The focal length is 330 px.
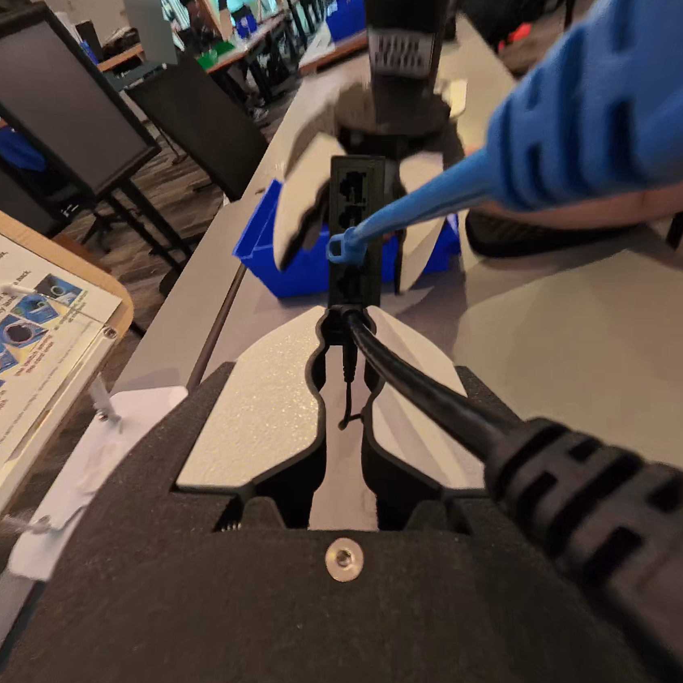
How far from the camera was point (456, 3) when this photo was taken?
154.6 cm

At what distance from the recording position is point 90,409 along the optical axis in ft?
5.785

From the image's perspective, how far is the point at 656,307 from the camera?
302mm

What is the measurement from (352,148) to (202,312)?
451 mm

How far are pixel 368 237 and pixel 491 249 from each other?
353 millimetres

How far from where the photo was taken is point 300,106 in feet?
4.359

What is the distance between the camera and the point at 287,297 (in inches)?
20.29

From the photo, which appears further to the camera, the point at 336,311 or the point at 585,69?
the point at 336,311

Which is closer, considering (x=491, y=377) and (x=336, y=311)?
(x=336, y=311)

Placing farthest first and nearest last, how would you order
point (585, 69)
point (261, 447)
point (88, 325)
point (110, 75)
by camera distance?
point (110, 75), point (88, 325), point (261, 447), point (585, 69)

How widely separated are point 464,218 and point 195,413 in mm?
499

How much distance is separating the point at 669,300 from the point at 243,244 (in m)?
0.490

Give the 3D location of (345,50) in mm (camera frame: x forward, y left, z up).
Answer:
(1509, -21, 1383)

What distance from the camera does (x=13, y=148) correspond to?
2659 mm

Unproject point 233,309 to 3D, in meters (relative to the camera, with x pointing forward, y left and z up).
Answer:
(0.551, 0.180, 0.053)

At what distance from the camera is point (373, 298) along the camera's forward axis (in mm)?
146

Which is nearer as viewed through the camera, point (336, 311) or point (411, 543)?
point (411, 543)

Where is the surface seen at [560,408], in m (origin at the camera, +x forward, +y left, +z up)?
(0.280, -0.191, -0.058)

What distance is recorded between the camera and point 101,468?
418mm

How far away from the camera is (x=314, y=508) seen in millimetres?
305

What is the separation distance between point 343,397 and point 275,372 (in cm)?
28.0

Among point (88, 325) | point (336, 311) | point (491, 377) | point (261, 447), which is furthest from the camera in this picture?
point (88, 325)

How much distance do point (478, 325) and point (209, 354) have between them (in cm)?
38.3
